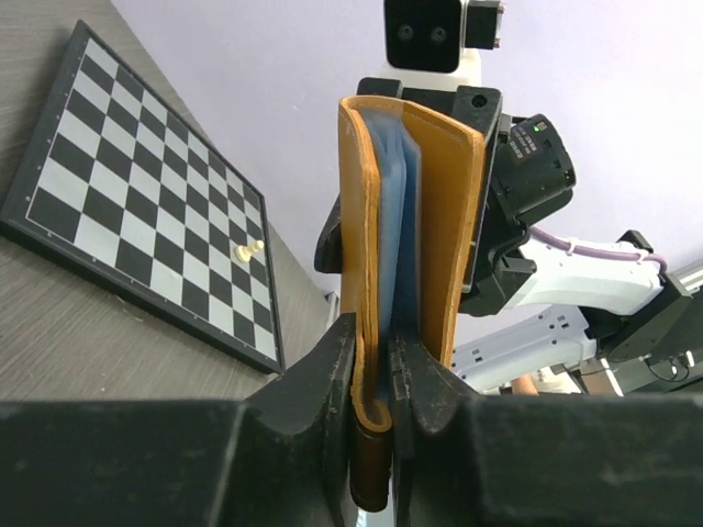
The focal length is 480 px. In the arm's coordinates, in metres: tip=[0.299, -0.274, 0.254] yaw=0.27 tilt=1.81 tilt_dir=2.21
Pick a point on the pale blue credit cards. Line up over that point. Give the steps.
Pale blue credit cards: pixel (393, 243)
Going straight down, the gripper lands: left of the image
Offset right in the image: about -0.024 m (as if seen from straight overhead; perspective puts the point's pixel right of the landing spot)
Offset up in the image: about -0.015 m
Image right, in the arm's axes = (cos(yaw), sin(yaw)) = (cos(0.27), sin(0.27)) = (0.964, 0.267)
Image up, in the arm's axes = (-sin(yaw), cos(yaw)) = (-0.267, 0.964)
Move = offset right * image right + offset up * image up = -0.024 * (0.964, 0.267) + (-0.015) * (-0.267, 0.964) = (-0.019, -0.021) m
Target = tip + move = (0.299, -0.274) + (-0.019, -0.021) = (0.280, -0.295) m
Length of the move = sqrt((-0.019)^2 + (-0.021)^2) = 0.028 m
Lined up already (within 0.02 m)? 0.028 >= 0.02, so no
